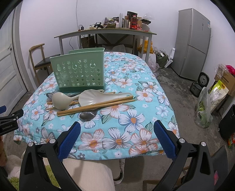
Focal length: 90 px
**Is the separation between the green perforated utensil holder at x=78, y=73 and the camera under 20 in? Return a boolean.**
true

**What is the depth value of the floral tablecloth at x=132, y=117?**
approx. 9.0 in

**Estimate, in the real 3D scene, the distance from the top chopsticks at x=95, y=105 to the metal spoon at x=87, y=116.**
approx. 1.5 in

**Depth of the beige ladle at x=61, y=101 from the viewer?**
approx. 8.6 in

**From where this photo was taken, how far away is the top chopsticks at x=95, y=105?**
approx. 9.7 in

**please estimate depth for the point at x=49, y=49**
approx. 44.8 in

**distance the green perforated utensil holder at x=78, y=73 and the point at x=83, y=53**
approx. 2.7 in

